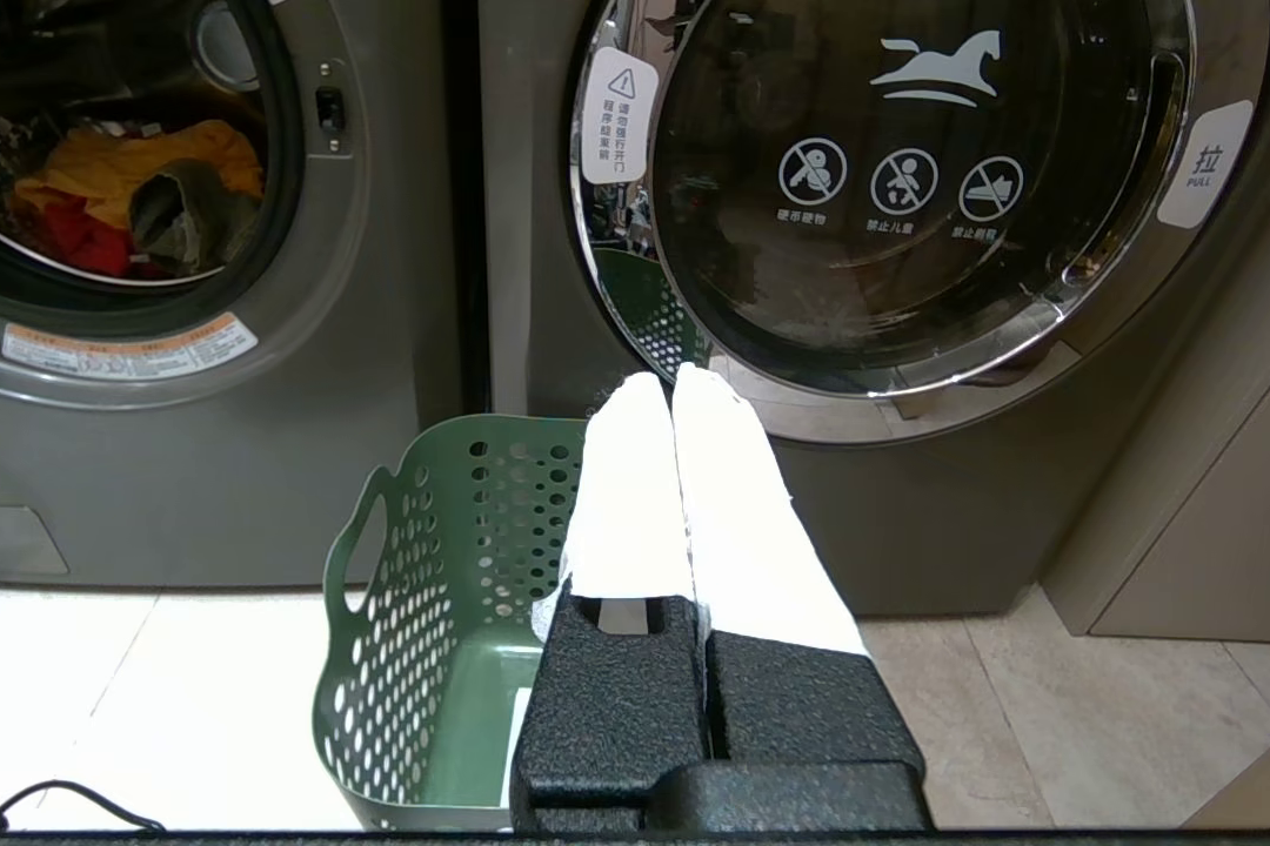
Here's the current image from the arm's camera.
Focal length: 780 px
### After rotating the image 360 degrees, does the white label at (1217, 136) appear to the left of the paper label at (621, 78)?
No

### To separate the white label at (1217, 136) from the paper label at (621, 78) by inserting the gripper between them, on which side of the paper label at (621, 78) does it enter in the image, right or left?
Right

